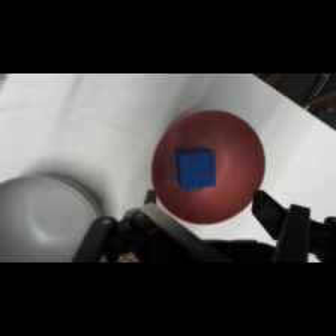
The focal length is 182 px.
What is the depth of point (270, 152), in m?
0.336
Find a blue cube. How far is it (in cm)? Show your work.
Pixel: (195, 170)
Endpoints: (176, 169), (215, 169)
Size in the image = 215 - 176 = 39 px
True size ~ 6.1 cm
Depth = focal length * true size / size in the image = 182 * 6.1 / 39 = 28.5 cm
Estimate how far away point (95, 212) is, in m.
0.260
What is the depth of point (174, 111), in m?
0.303
